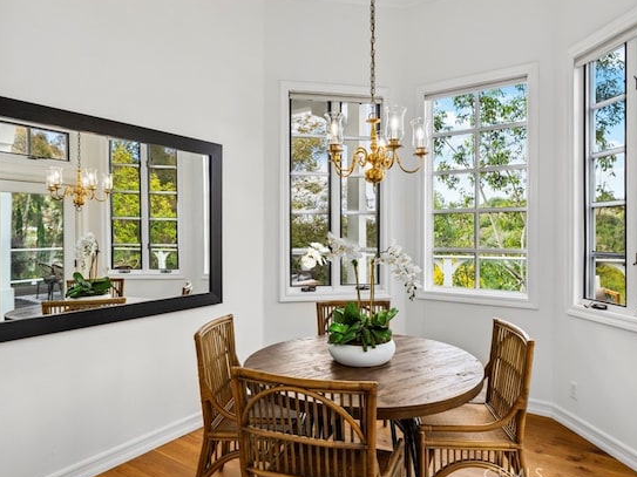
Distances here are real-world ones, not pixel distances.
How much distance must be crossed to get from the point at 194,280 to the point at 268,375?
71.4 inches

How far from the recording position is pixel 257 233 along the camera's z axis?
356 centimetres

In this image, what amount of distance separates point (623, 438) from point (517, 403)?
4.14ft

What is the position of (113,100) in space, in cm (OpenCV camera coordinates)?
(-117, -79, 259)

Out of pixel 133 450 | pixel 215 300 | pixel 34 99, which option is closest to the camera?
pixel 34 99

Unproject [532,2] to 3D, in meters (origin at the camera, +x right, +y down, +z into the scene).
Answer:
(1.56, -1.72, 3.19)

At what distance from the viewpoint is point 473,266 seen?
356cm

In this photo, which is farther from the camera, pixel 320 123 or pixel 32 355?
pixel 320 123

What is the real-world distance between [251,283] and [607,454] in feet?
8.53

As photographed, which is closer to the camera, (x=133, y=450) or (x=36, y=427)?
(x=36, y=427)

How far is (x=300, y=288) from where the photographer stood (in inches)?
144

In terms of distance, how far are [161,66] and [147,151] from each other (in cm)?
57

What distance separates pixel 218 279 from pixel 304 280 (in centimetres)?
76

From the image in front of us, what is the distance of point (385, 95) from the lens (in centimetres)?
370

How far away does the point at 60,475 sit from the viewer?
234 centimetres

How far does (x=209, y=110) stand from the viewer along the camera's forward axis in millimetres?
3190

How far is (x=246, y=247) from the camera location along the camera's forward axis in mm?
3488

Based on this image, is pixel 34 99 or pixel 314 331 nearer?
pixel 34 99

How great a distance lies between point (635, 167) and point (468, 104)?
1.38 meters

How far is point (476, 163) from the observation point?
353 centimetres

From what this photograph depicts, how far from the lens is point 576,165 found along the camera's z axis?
9.77 ft

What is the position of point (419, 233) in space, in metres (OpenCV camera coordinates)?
(0.84, -0.04, 3.69)

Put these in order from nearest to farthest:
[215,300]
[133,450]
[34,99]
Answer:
1. [34,99]
2. [133,450]
3. [215,300]
